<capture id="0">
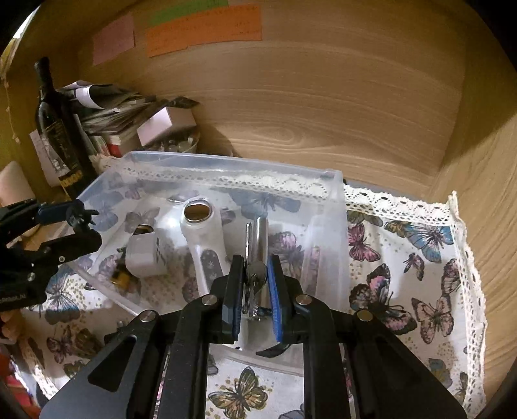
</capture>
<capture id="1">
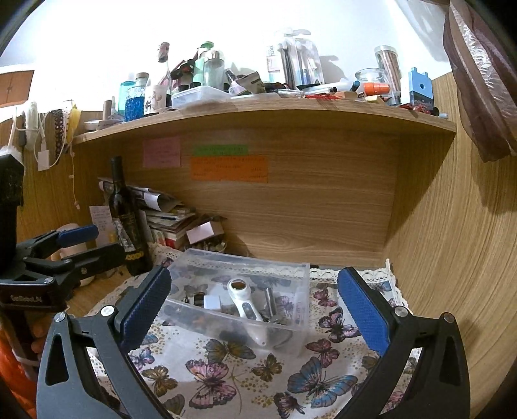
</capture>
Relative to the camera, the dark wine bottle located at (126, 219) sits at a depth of thirty-eight centimetres.
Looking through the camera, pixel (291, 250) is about fifty-one centimetres away.
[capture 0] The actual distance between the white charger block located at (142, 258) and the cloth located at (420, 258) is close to twenty-nine centimetres.
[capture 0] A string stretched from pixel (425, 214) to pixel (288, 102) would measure twenty-five centimetres.
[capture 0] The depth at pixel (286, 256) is nineteen centimetres.
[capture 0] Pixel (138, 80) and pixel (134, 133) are twelve centimetres apart.
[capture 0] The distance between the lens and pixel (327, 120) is twenty-five centimetres.
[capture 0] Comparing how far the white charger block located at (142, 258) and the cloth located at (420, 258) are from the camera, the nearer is the white charger block.
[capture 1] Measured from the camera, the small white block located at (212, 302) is thirty-one centimetres away.
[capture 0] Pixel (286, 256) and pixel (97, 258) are twenty-two centimetres apart.
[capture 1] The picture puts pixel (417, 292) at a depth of twenty-four centimetres.
